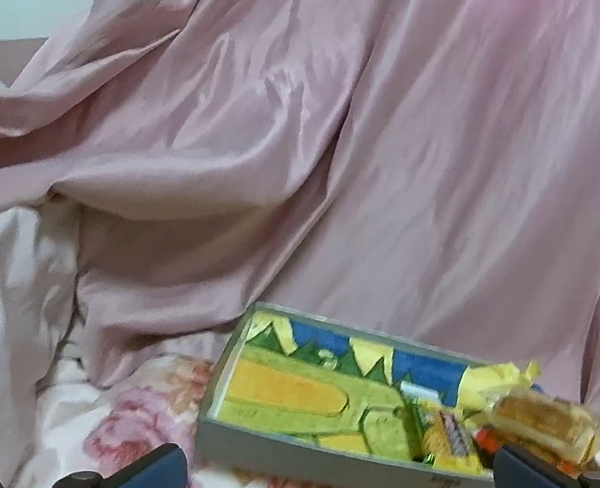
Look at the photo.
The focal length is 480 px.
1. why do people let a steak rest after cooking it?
resting helps the meat hold on to its juices when it's cut.
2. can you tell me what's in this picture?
a shallow grey-edged box with a colourful painted inside and some wrapped packets sits on printed fabric, in front of draped pinkish cloth, with two dark gripper tips at the bottom.
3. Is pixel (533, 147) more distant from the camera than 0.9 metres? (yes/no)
no
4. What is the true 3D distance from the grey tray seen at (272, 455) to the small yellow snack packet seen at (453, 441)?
0.160 metres
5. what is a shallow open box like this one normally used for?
it's normally used for holding things and keeping them together.
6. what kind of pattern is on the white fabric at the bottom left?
it has a floral print with pink flowers.
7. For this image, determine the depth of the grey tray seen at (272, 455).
0.301 metres
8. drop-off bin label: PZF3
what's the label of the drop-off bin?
it's PZF3.
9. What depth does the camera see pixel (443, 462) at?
0.319 metres
